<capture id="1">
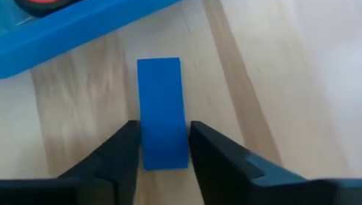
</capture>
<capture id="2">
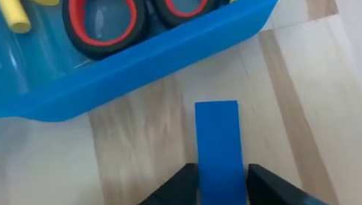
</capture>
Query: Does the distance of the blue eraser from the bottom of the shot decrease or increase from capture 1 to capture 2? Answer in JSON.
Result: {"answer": "decrease"}
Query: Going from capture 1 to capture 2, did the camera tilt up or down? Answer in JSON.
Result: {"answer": "up"}
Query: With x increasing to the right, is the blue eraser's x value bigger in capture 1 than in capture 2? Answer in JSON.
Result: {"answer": "no"}
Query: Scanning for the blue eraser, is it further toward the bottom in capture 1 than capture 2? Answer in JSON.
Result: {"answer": "no"}
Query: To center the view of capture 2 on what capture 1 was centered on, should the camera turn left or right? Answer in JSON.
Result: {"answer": "right"}
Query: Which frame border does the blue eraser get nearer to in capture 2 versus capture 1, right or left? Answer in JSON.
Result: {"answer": "right"}
